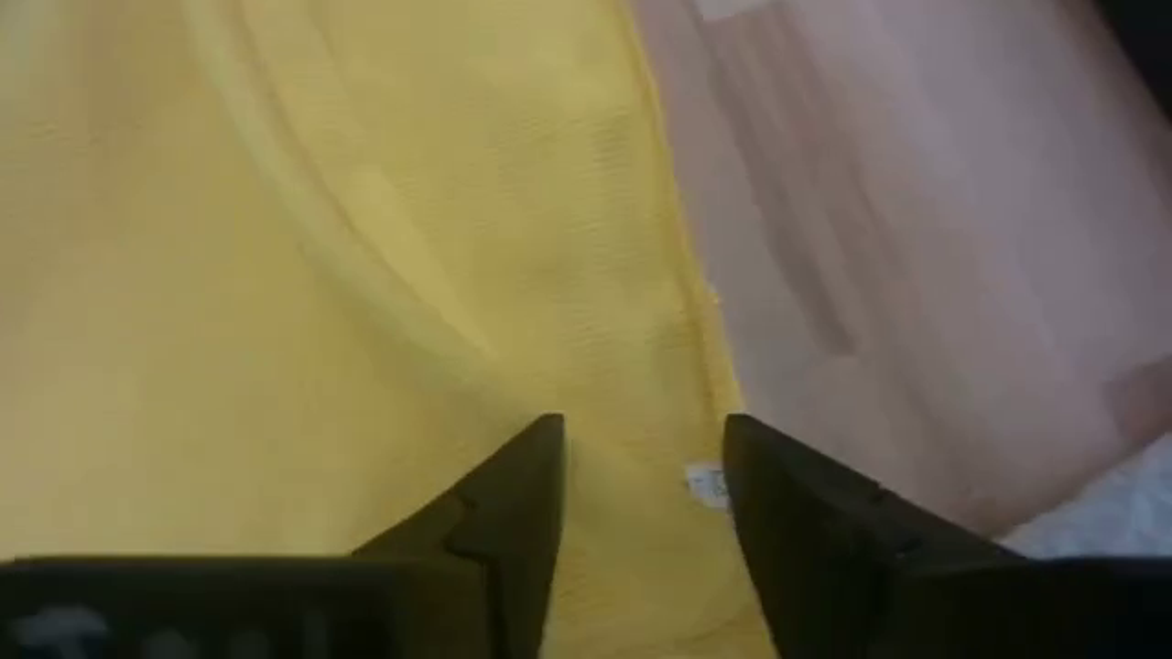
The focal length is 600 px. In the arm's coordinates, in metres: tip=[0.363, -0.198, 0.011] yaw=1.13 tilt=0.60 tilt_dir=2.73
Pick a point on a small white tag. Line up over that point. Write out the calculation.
Small white tag: pixel (705, 475)
Where the gripper would land: (637, 440)
Error right in the picture ≈ 0.015 m
Error up in the picture ≈ -0.007 m
Picture right, in the arm's axes = (cos(yaw), sin(yaw)) = (cos(1.13), sin(1.13)) = (0.427, 0.904)
Picture up, in the arm's axes = (-sin(yaw), cos(yaw)) = (-0.904, 0.427)
Move = error right × picture right + error up × picture up = 0.015 × (0.427, 0.904) + (-0.007) × (-0.904, 0.427) = (0.013, 0.011) m
Goal = tip + move = (0.363, -0.198) + (0.013, 0.011) = (0.376, -0.187) m
Distance to move = √(0.013² + 0.011²) = 0.017 m
Lined up to begin with (within 0.02 m)? 0.017 < 0.02, so yes
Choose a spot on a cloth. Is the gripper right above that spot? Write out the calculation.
Cloth: pixel (348, 264)
Where the gripper would land: (637, 440)
Error right in the picture ≈ -0.066 m
Error up in the picture ≈ 0.040 m
Picture right, in the arm's axes = (cos(yaw), sin(yaw)) = (cos(1.13), sin(1.13)) = (0.427, 0.904)
Picture up, in the arm's axes = (-sin(yaw), cos(yaw)) = (-0.904, 0.427)
Move = error right × picture right + error up × picture up = -0.066 × (0.427, 0.904) + 0.040 × (-0.904, 0.427) = (-0.064, -0.043) m
Goal = tip + move = (0.363, -0.198) + (-0.064, -0.043) = (0.299, -0.241) m
Distance to move = √((-0.064)² + (-0.043)²) = 0.077 m
Lined up (within 0.02 m)? 0.077 ≥ 0.02, so no
